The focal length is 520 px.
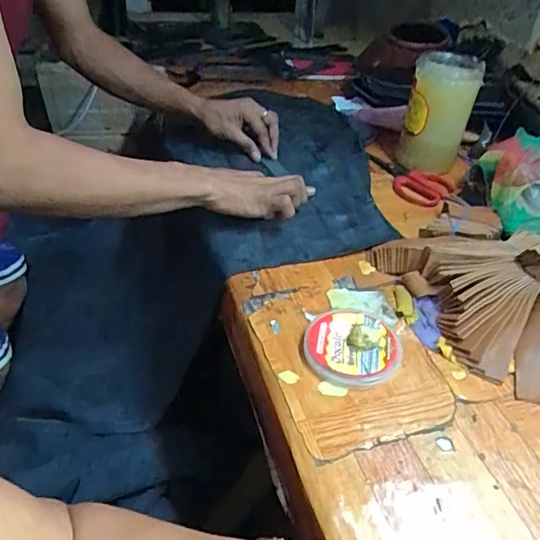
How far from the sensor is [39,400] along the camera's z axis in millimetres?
775

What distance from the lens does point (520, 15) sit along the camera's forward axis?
1.026 meters

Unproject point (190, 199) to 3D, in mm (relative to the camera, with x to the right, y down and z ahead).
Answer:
(-98, -88, 640)

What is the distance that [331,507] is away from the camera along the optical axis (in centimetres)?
40.5

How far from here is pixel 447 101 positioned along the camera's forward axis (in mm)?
781

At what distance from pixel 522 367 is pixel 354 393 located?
6.93 inches

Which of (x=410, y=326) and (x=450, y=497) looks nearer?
(x=450, y=497)

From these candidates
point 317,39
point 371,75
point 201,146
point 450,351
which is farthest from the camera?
point 317,39

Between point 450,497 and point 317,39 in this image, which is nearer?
point 450,497

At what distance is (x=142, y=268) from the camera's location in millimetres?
1027

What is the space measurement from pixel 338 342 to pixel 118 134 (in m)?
1.031

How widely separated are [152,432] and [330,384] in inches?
13.41

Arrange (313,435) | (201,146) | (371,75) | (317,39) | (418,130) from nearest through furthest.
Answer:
1. (313,435)
2. (418,130)
3. (201,146)
4. (371,75)
5. (317,39)

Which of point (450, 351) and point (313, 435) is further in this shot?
point (450, 351)

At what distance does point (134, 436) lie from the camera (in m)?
0.725

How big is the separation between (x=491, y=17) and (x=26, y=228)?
1054mm

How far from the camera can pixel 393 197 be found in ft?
2.583

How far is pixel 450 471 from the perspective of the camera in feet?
1.406

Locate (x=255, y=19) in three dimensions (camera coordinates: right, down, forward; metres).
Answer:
(-0.059, -1.034, 2.133)

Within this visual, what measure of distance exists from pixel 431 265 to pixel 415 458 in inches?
8.84

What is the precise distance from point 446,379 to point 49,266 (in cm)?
87.9

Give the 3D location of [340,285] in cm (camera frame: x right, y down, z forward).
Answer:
(8.2, 1.8, 60.9)

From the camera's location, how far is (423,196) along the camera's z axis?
774mm
